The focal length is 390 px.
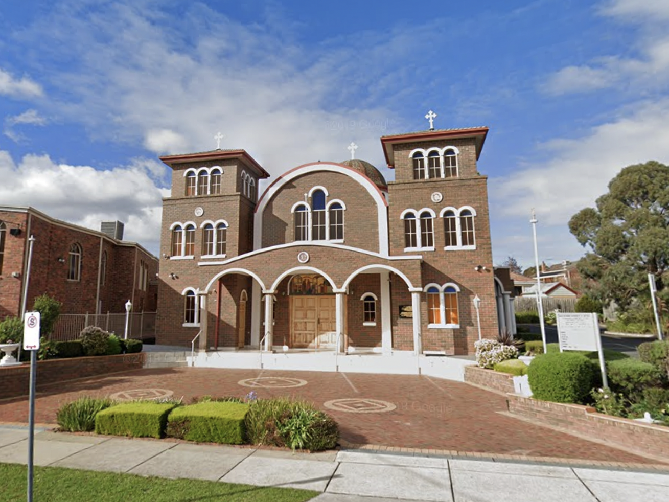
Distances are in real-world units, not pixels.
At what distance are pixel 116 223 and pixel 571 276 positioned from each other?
178ft

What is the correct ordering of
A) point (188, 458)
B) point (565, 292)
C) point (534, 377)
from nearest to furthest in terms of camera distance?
1. point (188, 458)
2. point (534, 377)
3. point (565, 292)

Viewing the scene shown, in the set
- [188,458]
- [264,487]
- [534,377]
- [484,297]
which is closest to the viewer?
[264,487]

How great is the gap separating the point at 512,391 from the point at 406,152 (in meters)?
12.6

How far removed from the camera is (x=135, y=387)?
12564mm

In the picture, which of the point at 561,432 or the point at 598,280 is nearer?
the point at 561,432

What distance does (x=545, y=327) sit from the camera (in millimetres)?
33789

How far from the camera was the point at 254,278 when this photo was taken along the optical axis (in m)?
19.2

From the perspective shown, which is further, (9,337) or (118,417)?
(9,337)

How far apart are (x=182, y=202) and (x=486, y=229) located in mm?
16158

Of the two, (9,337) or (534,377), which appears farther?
(9,337)

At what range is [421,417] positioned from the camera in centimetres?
901

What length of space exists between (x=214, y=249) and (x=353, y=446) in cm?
1620

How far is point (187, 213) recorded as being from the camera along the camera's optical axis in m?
21.8

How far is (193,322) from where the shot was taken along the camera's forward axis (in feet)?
67.1

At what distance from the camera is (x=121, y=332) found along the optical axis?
22.4 meters

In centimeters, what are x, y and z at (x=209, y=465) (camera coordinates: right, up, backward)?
(-189, -326, -595)

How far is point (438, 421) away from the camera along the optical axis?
8725mm

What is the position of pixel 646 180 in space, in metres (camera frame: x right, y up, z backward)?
(19.13, 4.34, -23.87)

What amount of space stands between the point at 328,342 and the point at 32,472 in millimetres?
15655

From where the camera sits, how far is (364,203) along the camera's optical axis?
20601mm

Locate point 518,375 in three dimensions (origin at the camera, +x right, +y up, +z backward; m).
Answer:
(5.57, -3.75, -11.78)

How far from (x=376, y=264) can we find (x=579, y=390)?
32.4 ft
